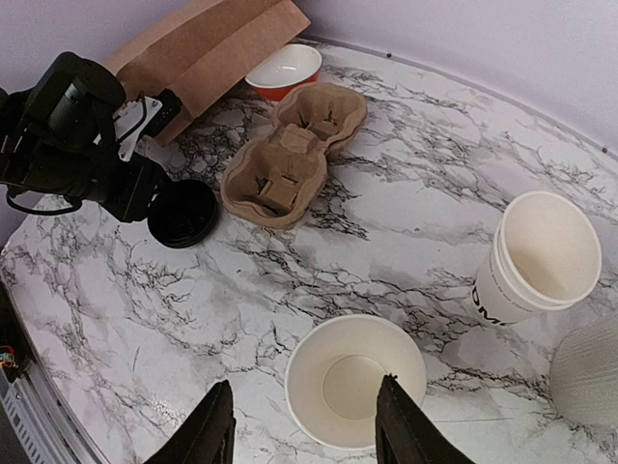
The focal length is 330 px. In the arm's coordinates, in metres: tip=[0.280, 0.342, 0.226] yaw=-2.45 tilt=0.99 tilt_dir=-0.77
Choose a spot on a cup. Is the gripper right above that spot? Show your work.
Cup: at (542, 266)
Where the gripper would land: (342, 402)
Offset right in the image ≈ 0.189 m
Offset up in the image ≈ 0.087 m
Image right, in the arm's axes = (cos(yaw), sin(yaw)) = (cos(-2.45), sin(-2.45)) = (-0.770, -0.638)
Image up, in the arm's axes = (-sin(yaw), cos(yaw)) = (0.638, -0.770)
Move = offset right * image right + offset up * image up = 0.189 * (-0.770, -0.638) + 0.087 * (0.638, -0.770) = (-0.090, -0.188) m
Target = tip + move = (0.280, 0.342) + (-0.090, -0.188) = (0.190, 0.154) m
Distance to move = sqrt((-0.090)^2 + (-0.188)^2) = 0.208 m
Lined up (within 0.02 m)? 0.208 >= 0.02, so no
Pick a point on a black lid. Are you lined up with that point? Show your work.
Black lid: at (183, 212)
Where the gripper would land: (342, 402)
Offset right in the image ≈ -0.177 m
Offset up in the image ≈ 0.216 m
Image right, in the arm's axes = (cos(yaw), sin(yaw)) = (cos(-2.45), sin(-2.45)) = (-0.770, -0.638)
Image up, in the arm's axes = (-sin(yaw), cos(yaw)) = (0.638, -0.770)
Move = offset right * image right + offset up * image up = -0.177 * (-0.770, -0.638) + 0.216 * (0.638, -0.770) = (0.274, -0.053) m
Target = tip + move = (0.280, 0.342) + (0.274, -0.053) = (0.554, 0.289) m
Distance to move = sqrt(0.274^2 + (-0.053)^2) = 0.279 m
Lined up (within 0.02 m)? 0.279 >= 0.02, so no
